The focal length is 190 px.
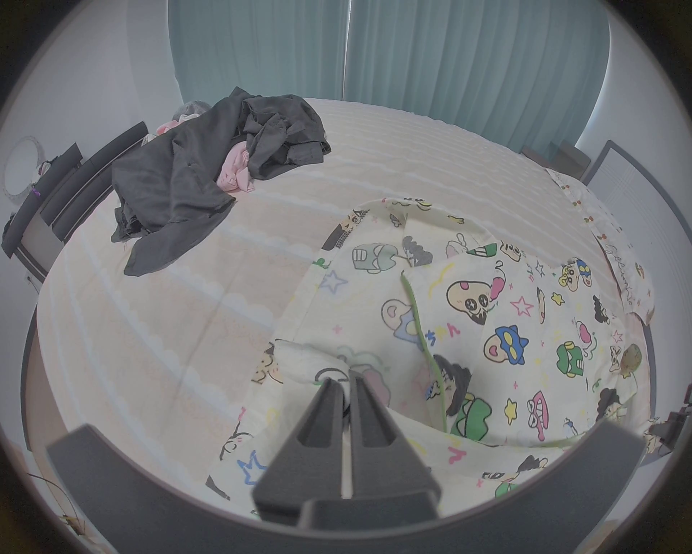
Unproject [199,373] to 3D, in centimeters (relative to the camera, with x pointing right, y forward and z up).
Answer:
(-11.9, 11.8, -7.9)

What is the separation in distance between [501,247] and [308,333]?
23.0 centimetres

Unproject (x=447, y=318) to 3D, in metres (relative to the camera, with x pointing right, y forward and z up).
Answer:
(0.082, 0.135, -0.033)

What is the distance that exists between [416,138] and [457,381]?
1.963 ft

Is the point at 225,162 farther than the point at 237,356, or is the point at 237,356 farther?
the point at 225,162

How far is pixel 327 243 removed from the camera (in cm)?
19.1

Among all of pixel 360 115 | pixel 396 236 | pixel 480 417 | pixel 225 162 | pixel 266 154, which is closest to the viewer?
pixel 480 417

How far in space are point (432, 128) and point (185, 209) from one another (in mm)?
823

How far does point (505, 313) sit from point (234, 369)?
0.252 meters

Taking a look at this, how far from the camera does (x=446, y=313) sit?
0.450 ft

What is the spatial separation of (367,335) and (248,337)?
0.321ft

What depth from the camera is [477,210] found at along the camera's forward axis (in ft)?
0.852

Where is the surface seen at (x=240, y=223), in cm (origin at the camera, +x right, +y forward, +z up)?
(-13.0, 21.2, 6.7)

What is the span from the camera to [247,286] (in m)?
0.165

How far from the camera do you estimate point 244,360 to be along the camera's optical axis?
0.129 meters

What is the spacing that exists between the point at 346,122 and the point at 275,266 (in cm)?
57.2

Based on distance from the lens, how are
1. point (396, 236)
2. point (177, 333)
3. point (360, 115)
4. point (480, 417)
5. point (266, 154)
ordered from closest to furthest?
1. point (480, 417)
2. point (177, 333)
3. point (396, 236)
4. point (266, 154)
5. point (360, 115)

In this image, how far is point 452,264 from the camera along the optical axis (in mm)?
153

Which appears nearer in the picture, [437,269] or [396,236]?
[437,269]

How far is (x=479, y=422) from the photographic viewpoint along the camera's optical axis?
9.9 centimetres

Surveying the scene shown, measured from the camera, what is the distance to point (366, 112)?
0.619 metres

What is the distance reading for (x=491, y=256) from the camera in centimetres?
14.8

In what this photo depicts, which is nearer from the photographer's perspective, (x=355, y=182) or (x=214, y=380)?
(x=214, y=380)
